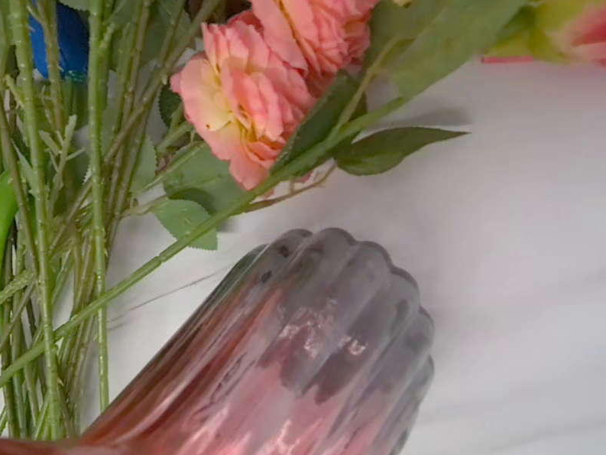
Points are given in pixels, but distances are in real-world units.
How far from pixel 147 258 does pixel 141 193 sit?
4.7 cm

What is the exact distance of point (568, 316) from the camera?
0.24 meters

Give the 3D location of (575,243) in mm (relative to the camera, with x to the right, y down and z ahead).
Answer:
(119, 8, 243)

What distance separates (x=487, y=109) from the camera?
0.25 metres

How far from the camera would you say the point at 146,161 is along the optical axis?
25.4 centimetres

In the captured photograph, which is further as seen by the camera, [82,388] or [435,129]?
[82,388]

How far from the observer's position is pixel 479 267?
25.1 centimetres

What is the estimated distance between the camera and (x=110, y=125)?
0.25 m

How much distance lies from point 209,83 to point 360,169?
0.237ft

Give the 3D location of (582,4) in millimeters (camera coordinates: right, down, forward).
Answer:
(97, -72, 201)

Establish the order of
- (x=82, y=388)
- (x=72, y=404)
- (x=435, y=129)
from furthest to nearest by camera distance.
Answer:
(x=82, y=388), (x=72, y=404), (x=435, y=129)

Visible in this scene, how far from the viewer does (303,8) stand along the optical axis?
209 millimetres

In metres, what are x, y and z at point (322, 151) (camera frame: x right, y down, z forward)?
(0.007, -0.029, 0.223)

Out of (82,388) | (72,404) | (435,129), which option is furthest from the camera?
(82,388)

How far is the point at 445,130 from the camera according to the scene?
0.839ft

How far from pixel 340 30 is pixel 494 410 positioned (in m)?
0.17

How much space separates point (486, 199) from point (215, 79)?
134mm

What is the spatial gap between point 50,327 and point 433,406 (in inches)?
7.82

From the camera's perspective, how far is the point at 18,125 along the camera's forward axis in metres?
0.29

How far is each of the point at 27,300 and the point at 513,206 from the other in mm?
257

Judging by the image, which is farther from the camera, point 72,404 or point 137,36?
point 72,404

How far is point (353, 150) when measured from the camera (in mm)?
236
